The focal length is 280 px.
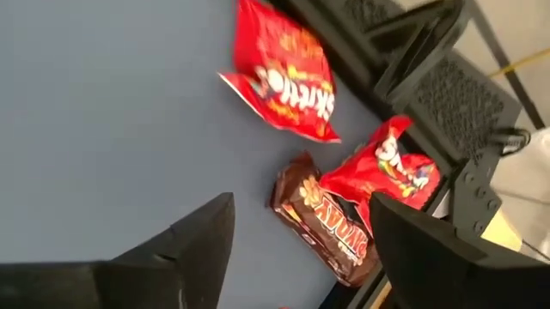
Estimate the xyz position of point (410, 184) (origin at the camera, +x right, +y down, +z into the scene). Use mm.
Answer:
(82, 17, 169)

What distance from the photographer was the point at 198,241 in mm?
66

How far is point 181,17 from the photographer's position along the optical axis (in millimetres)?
135

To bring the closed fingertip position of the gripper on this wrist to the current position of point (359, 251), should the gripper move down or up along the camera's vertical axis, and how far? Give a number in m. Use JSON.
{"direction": "down", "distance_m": 0.041}

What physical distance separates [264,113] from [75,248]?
0.373ft

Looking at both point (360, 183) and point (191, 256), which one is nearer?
point (191, 256)

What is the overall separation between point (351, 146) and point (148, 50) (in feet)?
0.421

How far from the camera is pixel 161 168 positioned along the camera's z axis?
14.3 centimetres

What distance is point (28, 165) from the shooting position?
0.123m

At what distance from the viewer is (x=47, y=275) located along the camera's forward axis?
0.034m

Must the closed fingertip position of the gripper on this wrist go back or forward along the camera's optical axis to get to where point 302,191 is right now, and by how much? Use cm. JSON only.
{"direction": "forward", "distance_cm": 4.3}

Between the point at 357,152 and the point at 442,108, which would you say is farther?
the point at 442,108

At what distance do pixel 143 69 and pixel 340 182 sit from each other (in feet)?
0.386

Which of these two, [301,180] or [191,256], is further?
[301,180]

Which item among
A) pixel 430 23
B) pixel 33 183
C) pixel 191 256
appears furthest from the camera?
pixel 430 23

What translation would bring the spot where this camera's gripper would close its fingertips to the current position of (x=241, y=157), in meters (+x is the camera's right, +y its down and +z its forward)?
(-0.030, -0.017, 0.048)

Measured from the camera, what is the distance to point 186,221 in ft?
0.254

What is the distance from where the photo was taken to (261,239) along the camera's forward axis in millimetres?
170

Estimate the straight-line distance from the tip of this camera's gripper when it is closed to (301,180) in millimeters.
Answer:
43

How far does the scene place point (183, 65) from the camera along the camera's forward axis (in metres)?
0.139

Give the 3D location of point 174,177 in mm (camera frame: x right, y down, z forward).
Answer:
(-54, 11, 146)

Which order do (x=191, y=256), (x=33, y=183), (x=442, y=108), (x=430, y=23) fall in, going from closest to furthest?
(x=191, y=256) < (x=33, y=183) < (x=430, y=23) < (x=442, y=108)

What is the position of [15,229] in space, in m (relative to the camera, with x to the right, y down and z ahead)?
(-0.119, 0.034, 0.125)

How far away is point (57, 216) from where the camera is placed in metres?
0.130

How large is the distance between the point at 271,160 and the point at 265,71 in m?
0.052

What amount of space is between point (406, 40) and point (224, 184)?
0.136 meters

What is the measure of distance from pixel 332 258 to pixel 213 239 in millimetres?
114
